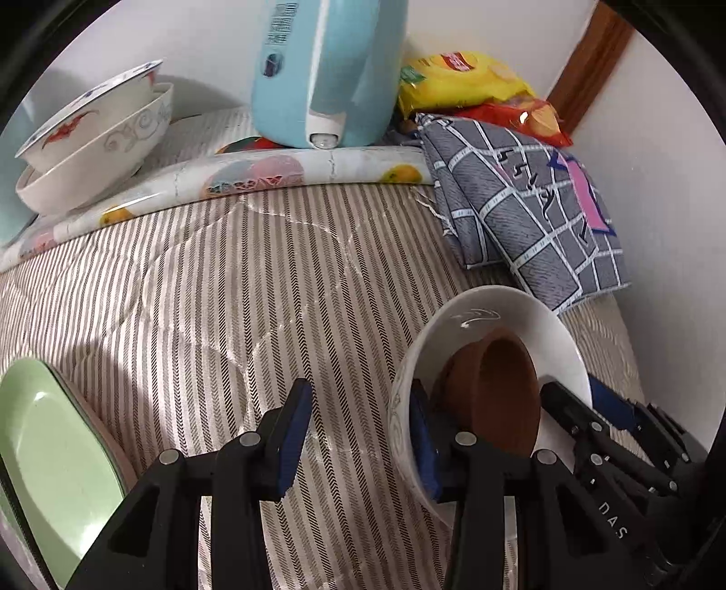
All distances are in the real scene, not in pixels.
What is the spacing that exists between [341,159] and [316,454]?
20.3 centimetres

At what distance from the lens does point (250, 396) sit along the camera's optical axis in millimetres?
141

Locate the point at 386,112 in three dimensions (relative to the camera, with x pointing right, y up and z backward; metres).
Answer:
(0.026, 0.193, -0.212)

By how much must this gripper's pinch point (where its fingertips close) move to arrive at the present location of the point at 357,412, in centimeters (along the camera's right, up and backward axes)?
(0.0, -1.9, -1.8)

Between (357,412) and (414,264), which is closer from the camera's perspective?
(357,412)

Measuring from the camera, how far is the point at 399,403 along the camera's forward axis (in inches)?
3.72

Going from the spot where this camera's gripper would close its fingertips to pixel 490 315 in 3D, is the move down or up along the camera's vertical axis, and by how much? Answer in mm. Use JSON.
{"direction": "up", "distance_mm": 35}

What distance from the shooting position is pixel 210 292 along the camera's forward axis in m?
0.158

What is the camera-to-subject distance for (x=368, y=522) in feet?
0.404

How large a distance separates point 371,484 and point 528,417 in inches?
3.53

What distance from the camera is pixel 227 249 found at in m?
0.173

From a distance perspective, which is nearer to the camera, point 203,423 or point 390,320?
point 203,423

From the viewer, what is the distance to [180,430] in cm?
12.3

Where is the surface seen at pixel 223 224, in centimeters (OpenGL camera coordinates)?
(-9.9, 6.6, -17.9)

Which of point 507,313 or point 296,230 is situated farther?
point 296,230

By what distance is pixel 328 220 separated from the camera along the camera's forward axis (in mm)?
197

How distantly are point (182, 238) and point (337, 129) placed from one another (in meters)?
0.151

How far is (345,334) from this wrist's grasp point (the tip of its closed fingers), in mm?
43

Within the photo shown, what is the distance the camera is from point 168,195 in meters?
0.162

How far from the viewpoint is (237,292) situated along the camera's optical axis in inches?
6.40

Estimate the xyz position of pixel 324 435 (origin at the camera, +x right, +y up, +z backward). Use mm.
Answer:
(-18, -64, -140)

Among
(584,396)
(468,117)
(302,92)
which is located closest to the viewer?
(584,396)

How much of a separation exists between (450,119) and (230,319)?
0.750 ft

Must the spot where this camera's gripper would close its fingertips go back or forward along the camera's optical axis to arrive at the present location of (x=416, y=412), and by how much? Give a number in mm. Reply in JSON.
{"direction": "back", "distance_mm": 40}

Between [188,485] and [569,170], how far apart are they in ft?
1.235

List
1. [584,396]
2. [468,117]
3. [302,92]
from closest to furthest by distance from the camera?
[584,396], [302,92], [468,117]
